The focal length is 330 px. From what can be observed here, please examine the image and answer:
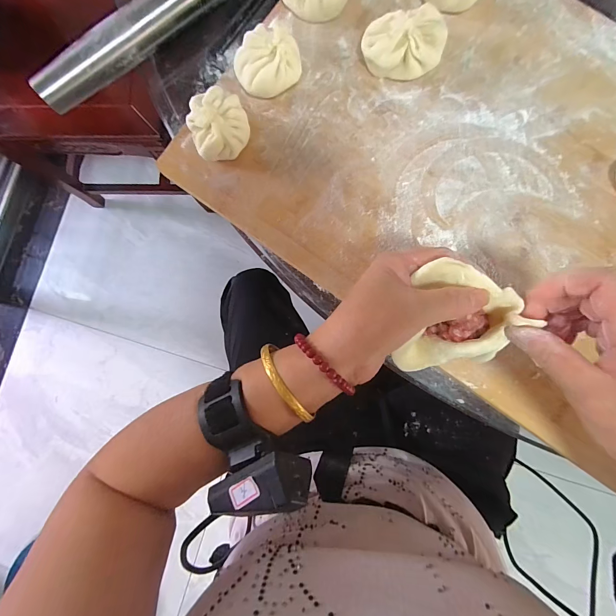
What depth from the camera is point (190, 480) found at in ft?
0.747

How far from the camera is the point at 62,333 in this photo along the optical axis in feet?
3.635

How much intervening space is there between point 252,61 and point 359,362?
0.875 ft

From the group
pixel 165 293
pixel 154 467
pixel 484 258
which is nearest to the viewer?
pixel 154 467

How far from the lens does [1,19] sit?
2.530 feet

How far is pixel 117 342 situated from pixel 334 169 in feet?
3.514

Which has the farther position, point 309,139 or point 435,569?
point 309,139

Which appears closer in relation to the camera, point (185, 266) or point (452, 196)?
point (452, 196)

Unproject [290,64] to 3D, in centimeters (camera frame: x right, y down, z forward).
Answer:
(-1.5, -21.0, 28.0)

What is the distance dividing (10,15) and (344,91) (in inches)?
40.45

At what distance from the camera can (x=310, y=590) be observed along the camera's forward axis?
0.203m

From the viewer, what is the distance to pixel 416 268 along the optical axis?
214 mm

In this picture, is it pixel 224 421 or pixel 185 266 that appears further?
pixel 185 266

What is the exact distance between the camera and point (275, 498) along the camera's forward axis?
18.8 cm

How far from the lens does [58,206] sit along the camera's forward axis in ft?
3.857

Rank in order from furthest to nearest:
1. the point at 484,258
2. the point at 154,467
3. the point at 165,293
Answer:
1. the point at 165,293
2. the point at 484,258
3. the point at 154,467

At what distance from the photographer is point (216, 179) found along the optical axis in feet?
0.971

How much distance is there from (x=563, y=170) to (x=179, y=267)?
1044 millimetres

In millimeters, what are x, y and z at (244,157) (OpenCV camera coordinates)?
(-58, -137, 297)

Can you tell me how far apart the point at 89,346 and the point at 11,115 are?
67.2 cm

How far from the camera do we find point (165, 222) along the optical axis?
1.160 metres

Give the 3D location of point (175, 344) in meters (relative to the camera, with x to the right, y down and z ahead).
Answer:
(-0.449, 0.124, 1.105)

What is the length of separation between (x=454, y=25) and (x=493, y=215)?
0.185 meters
